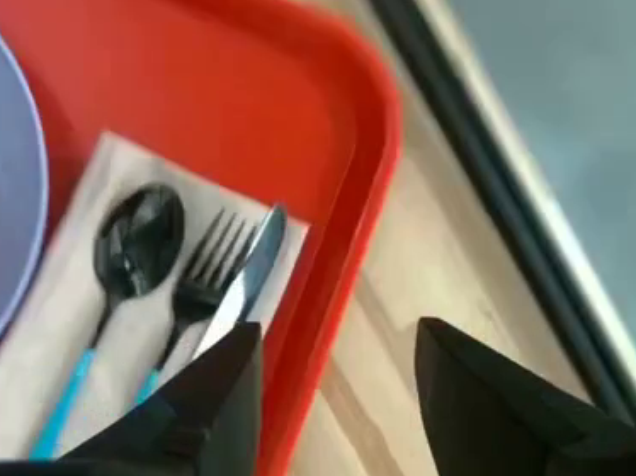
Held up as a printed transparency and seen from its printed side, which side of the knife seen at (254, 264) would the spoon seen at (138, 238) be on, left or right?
left
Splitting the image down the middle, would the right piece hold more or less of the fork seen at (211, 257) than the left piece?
less
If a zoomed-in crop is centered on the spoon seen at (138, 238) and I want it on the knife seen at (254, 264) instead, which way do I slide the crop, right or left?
right
